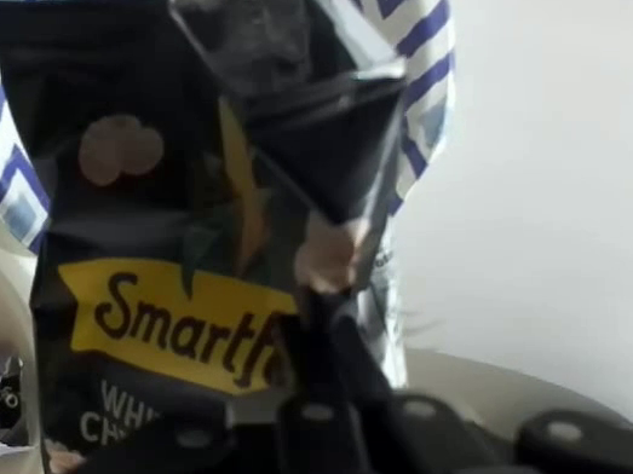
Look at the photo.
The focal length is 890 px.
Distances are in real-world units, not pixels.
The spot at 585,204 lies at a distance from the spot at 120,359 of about 8.5 inches.
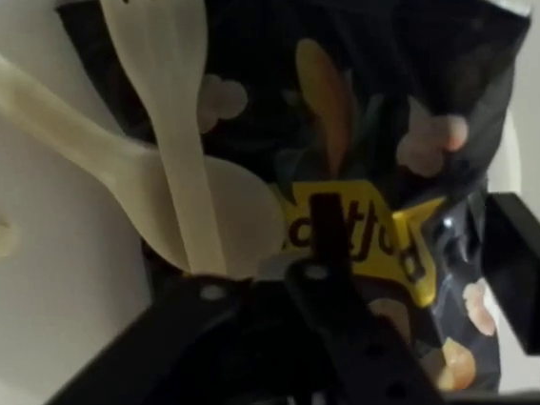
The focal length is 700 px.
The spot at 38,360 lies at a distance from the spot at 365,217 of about 5.5 inches.
